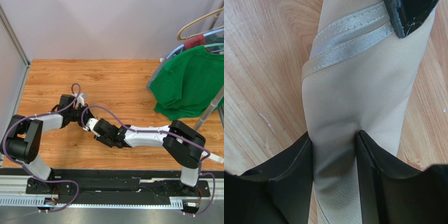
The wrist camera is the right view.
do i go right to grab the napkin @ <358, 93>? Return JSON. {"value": true}
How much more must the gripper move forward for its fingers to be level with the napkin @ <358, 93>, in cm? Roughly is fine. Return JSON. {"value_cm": 1}
